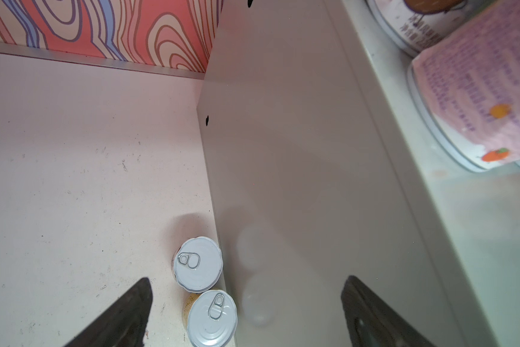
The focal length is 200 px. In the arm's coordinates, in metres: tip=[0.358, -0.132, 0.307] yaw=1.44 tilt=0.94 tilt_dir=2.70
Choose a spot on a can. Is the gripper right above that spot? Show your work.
Can: at (197, 259)
Spot straight below the gripper: (182, 278)
Offset right in the picture ≈ 0.020 m
Offset up in the picture ≈ 0.025 m
Picture right, in the arm's axes = (cos(yaw), sin(yaw)) = (cos(1.44), sin(1.44)) = (0.130, 0.991)
Picture up, in the arm's axes = (-sin(yaw), cos(yaw)) = (-0.991, 0.130)
Move = offset right · picture right + offset up · picture up = 0.020 · (0.130, 0.991) + 0.025 · (-0.991, 0.130) = (-0.022, 0.023) m
Goal = tip + move = (0.358, -0.132) + (-0.022, 0.023) = (0.336, -0.109) m
Length of the move = √((-0.022)² + 0.023²) = 0.032 m
Lined up (within 0.02 m)? 0.032 ≥ 0.02, so no
